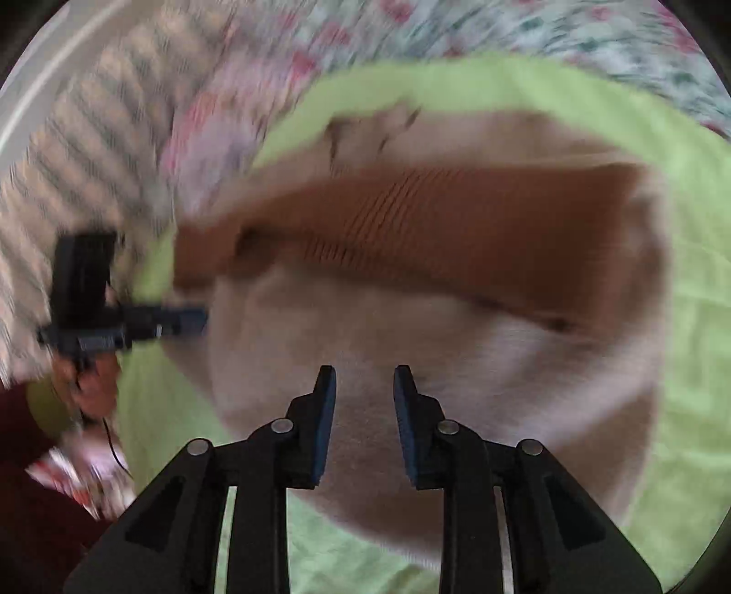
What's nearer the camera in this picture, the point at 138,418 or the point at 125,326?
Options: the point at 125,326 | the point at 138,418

the point at 125,326

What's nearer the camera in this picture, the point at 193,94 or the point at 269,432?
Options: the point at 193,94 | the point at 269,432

the point at 269,432

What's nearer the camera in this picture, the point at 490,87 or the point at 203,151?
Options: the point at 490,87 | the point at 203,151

the point at 490,87

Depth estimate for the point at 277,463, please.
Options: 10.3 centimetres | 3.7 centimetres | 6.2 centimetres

6.2 centimetres

